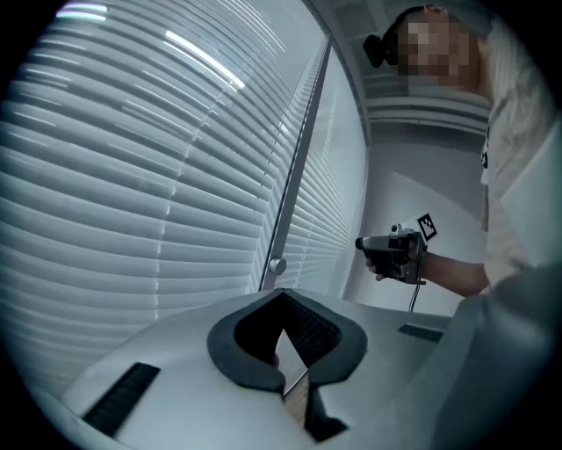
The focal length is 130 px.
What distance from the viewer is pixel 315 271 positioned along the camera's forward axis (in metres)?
0.479

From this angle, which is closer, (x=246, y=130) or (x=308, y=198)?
(x=246, y=130)

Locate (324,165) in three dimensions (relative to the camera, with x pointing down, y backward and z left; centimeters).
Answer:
(-19.8, -40.5, -14.1)

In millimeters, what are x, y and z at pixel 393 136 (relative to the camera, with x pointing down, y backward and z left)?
(-1199, -1266, -1508)

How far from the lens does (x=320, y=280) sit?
55.6 centimetres

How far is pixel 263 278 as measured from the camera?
224 millimetres

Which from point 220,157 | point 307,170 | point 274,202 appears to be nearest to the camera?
point 220,157

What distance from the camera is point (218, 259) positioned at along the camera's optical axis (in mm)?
183

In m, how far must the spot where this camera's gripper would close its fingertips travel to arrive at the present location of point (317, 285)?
0.485

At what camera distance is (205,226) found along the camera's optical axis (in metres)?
0.164

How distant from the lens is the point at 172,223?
130 mm

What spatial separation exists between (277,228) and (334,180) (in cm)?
38.8

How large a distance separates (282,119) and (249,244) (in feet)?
0.831

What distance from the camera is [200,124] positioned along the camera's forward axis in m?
0.128

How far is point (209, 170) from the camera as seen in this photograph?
0.153m

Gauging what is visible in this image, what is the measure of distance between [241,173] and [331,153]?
0.399 m

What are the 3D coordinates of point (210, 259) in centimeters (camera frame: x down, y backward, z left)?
(4.9, -17.4, 10.2)

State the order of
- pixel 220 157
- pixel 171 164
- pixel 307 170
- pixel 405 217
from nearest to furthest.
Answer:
pixel 171 164
pixel 220 157
pixel 307 170
pixel 405 217

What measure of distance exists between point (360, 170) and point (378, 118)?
3.457 feet

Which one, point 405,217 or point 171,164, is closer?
point 171,164

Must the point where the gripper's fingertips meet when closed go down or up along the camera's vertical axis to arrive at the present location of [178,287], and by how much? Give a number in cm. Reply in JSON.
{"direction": "down", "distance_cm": 2.9}

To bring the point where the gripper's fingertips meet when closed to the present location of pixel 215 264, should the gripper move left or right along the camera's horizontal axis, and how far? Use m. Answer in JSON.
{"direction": "left", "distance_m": 0.106}

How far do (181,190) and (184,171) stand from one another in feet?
0.074

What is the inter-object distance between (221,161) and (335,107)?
0.587 metres

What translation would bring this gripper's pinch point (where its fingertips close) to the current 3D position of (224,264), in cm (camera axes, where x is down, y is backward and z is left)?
(0.8, -8.3, 9.7)

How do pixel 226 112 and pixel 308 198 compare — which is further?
pixel 308 198

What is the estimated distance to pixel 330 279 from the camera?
27.04 inches
